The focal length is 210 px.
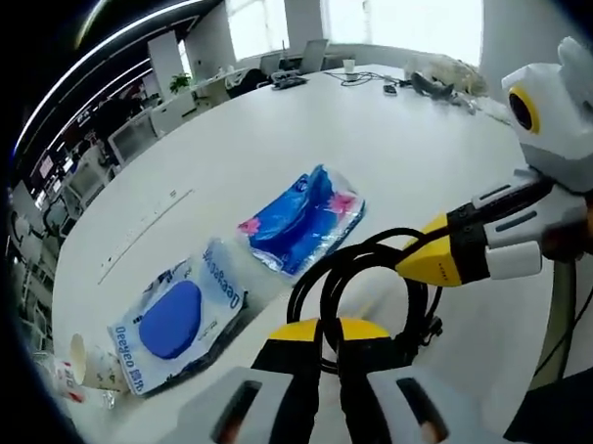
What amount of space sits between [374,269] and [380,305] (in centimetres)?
3.8

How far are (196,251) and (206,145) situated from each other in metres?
0.350

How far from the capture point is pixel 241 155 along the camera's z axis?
15.36 inches

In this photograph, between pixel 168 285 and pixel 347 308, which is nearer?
pixel 347 308

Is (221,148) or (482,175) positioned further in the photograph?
(221,148)

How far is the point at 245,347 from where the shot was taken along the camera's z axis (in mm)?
163

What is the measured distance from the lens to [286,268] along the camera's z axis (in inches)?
7.81

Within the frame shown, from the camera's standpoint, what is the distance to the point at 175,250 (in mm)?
260

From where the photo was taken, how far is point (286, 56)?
191.1 centimetres

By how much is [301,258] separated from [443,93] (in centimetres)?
79.3

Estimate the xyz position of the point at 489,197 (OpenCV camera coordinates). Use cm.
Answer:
(12.6, -1.9, 9.1)

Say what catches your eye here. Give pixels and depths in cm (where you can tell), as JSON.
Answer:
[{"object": "round blue lid", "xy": [180, 313], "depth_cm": 18.4}, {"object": "tabletop", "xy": [283, 137], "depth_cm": 41.2}, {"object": "white paper cup", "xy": [92, 362]}]

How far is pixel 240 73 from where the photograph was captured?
2.391 m

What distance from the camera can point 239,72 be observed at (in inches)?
94.08

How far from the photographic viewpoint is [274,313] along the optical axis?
181 mm

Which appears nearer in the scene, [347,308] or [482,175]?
[347,308]

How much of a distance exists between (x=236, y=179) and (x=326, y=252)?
211 millimetres

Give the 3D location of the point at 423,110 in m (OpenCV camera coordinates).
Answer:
(0.350, -0.332, 0.449)
